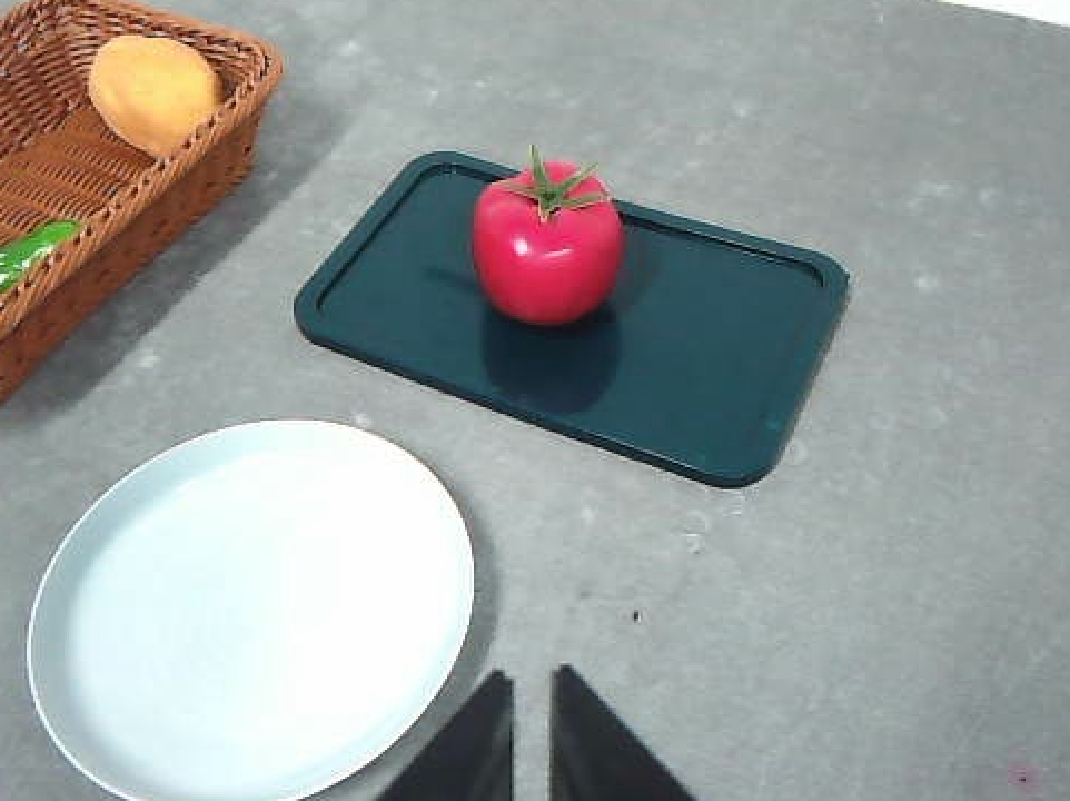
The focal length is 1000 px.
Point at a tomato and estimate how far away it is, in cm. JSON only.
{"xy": [550, 245], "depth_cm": 47.1}
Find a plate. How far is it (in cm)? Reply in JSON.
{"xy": [252, 612], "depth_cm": 43.2}
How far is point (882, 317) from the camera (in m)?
0.520
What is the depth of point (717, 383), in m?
0.495
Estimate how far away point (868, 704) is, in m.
0.401
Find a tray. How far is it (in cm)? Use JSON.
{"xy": [690, 345], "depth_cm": 51.0}
